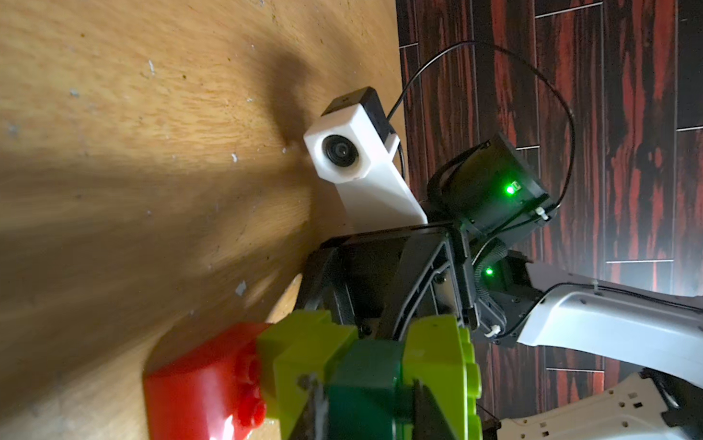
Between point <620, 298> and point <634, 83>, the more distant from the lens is point <634, 83>.
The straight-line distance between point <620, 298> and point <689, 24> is 0.580 m.
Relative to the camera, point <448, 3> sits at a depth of 0.640 m.
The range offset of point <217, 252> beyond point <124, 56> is 0.036 m.
